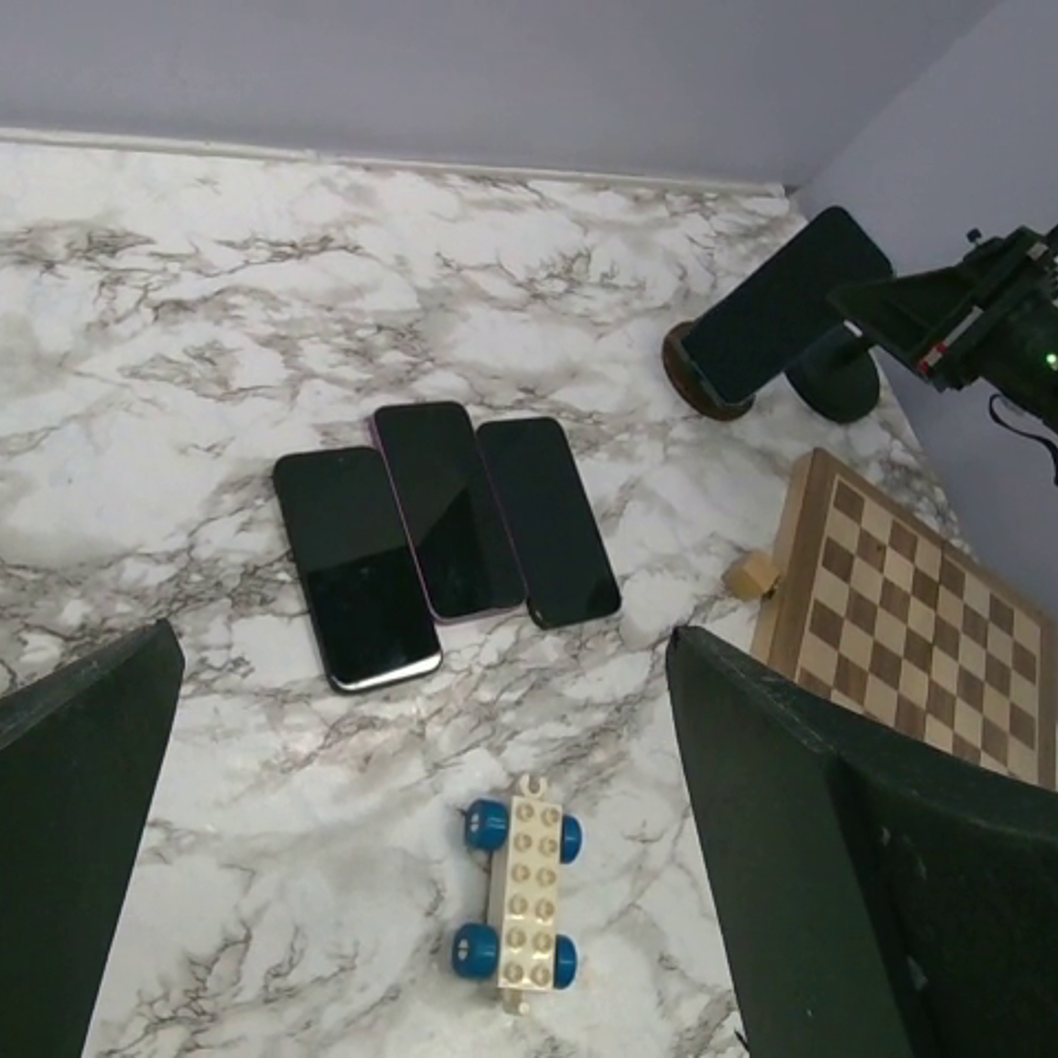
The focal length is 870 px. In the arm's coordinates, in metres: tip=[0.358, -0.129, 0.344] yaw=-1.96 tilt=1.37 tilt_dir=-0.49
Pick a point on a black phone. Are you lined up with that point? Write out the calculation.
Black phone: pixel (444, 494)
Spot straight below the gripper: (159, 860)
Error right in the picture ≈ 0.139 m
Error up in the picture ≈ 0.226 m
Picture right, in the arm's axes = (cos(yaw), sin(yaw)) = (cos(-1.96), sin(-1.96)) = (-0.379, -0.925)
Picture up, in the arm's axes = (-sin(yaw), cos(yaw)) = (0.925, -0.379)
Move = error right * picture right + error up * picture up = 0.139 * (-0.379, -0.925) + 0.226 * (0.925, -0.379) = (0.156, -0.214) m
Goal = tip + move = (0.358, -0.129) + (0.156, -0.214) = (0.514, -0.343) m
Length of the move = sqrt(0.156^2 + (-0.214)^2) = 0.265 m
Lined up (within 0.02 m)? 0.265 >= 0.02, so no
